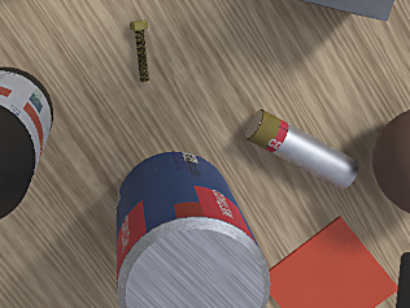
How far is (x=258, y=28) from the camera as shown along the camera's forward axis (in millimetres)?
374

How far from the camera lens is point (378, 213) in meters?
0.42

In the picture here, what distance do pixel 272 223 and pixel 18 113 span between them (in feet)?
0.64

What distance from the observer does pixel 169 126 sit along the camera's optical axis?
0.39m

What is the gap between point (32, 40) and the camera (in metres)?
0.36

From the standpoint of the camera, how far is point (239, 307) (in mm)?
303

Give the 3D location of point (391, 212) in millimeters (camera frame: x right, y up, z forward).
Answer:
(122, -38, 425)

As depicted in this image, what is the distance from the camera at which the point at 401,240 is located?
1.418 ft

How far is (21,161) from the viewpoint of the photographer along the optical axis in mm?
268

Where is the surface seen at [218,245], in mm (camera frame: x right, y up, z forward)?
(6, -42, 292)

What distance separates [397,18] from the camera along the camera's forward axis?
385 millimetres
